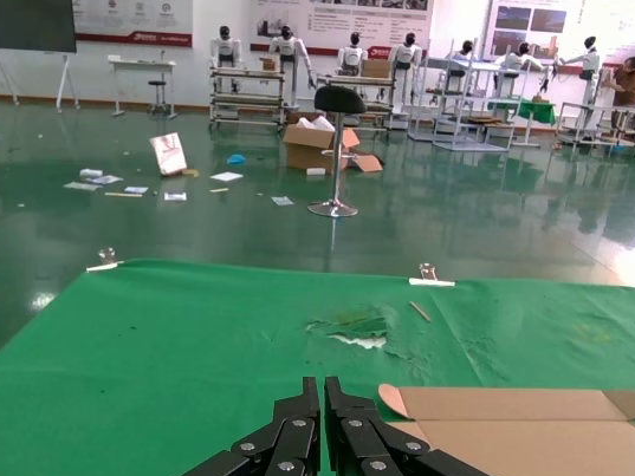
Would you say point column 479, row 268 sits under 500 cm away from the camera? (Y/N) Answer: Y.
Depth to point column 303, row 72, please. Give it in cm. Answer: About 520 cm.
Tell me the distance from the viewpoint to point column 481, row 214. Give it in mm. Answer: About 3295 mm.
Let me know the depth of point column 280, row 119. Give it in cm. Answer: About 523 cm.
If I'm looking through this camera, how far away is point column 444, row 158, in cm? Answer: About 469 cm.
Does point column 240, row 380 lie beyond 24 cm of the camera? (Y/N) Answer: Y.
